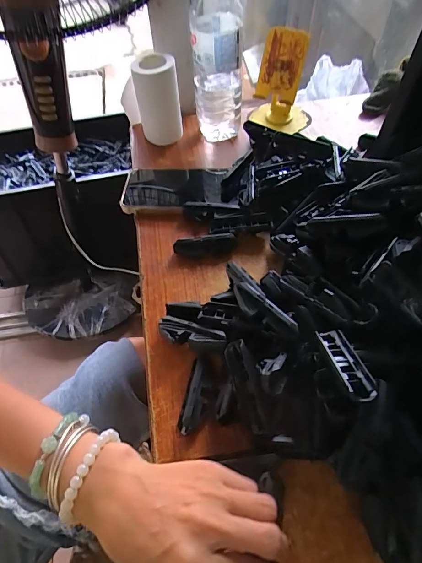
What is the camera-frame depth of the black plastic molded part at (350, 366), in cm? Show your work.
Edge pixels: (328, 331), (371, 401)
Physical size across the line of sight ≈ 6.1 cm
Apparent size = √((371 − 328)² + (401 − 331)²) = 82 px
Focal length ≈ 360 px
Depth = focal length × physical size ÷ apparent size = 360 × 6.1 ÷ 82 = 26.8 cm
